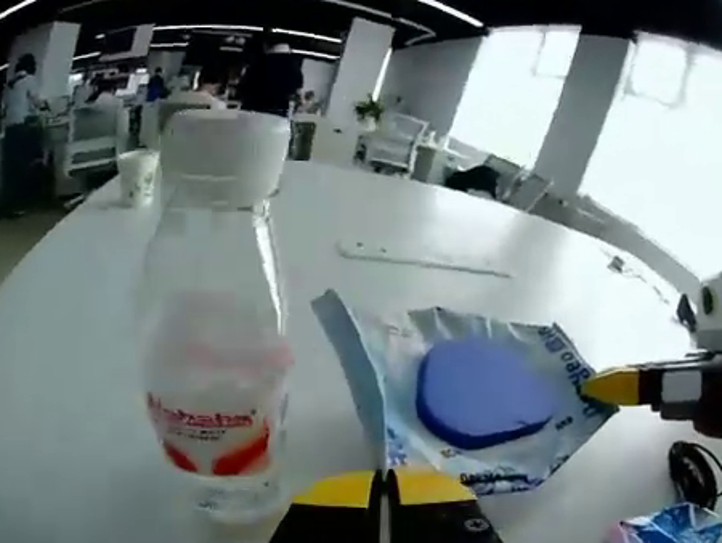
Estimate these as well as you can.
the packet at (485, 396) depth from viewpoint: 181 millimetres
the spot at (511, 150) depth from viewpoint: 3231 millimetres
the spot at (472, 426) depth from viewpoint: 159 millimetres
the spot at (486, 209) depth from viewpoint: 970 millimetres
